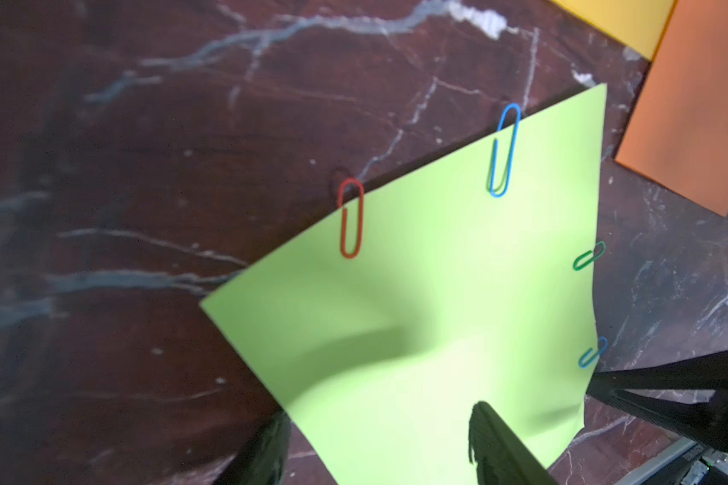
> In pixel coordinates with the origin at the top-left and y increasing downward, which has the larger y value: the orange document located at (x=718, y=78) or the red paperclip located at (x=349, y=256)?
the red paperclip
> After a top-bottom mirror of this image, would the orange document located at (x=718, y=78) sit in the right or left half?
right
> In an unaltered print of this photo, which half, right or left, should you tell a friend to check for the orange document located at (x=718, y=78)?
right
> After turning the printed photo 360 degrees, which side of the green paperclip located at (x=576, y=266) is the red paperclip located at (x=349, y=256) on, left or right?
left
> Which of the green paperclip located at (x=576, y=266) or the lime green document located at (x=454, y=320) does not have the other one to its left, from the camera's view?
the lime green document
